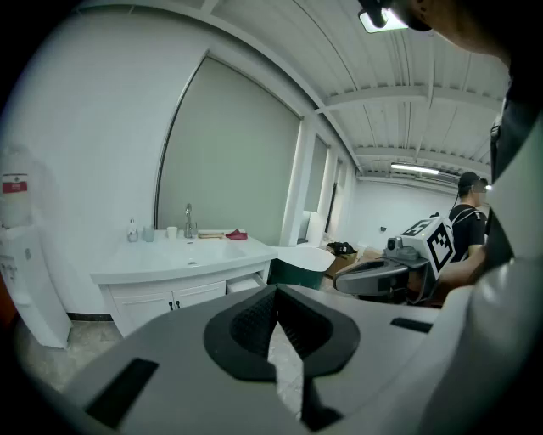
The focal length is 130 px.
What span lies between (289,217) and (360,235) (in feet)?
11.052

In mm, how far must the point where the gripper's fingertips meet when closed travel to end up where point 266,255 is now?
749

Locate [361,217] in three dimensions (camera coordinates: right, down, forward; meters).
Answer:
(2.984, -0.058, 3.817)

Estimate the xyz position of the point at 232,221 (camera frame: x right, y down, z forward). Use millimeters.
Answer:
(-442, 27, 1340)

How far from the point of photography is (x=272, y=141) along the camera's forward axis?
4.927ft

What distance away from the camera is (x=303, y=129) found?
5.761ft

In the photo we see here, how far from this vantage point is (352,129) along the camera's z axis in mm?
2107

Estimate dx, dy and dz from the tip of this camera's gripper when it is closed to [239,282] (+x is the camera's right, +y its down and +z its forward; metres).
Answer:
(-0.245, 0.399, 0.730)

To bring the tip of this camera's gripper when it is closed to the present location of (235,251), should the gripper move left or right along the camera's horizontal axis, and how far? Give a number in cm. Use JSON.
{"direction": "left", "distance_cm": 28.3}

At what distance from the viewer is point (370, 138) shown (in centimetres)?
215.8

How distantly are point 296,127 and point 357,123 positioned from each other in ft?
4.385

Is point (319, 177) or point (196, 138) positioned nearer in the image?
point (196, 138)

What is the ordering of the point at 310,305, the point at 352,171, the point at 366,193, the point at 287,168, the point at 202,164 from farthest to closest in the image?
the point at 366,193 → the point at 352,171 → the point at 287,168 → the point at 202,164 → the point at 310,305

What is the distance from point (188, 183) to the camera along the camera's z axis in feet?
3.178

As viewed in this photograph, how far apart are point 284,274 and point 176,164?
1.357 meters

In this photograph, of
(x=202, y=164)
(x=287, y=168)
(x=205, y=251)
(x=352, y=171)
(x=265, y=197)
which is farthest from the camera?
(x=352, y=171)

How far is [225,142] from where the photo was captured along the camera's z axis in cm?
110.5

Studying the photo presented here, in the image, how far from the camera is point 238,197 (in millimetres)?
1344

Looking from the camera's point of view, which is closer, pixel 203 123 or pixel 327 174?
pixel 203 123

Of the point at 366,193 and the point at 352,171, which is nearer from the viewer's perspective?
the point at 352,171

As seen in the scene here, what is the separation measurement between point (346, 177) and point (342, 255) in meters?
2.207

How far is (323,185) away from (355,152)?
4.790ft

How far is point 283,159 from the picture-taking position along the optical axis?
5.564ft

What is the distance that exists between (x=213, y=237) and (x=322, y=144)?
266.2cm

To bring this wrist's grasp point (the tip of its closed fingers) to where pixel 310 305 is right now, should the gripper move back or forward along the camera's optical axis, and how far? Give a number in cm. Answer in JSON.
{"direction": "back", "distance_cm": 3.9}

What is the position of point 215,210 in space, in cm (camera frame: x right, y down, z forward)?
(-56.6, -8.3, 118.6)

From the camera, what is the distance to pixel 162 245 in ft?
2.237
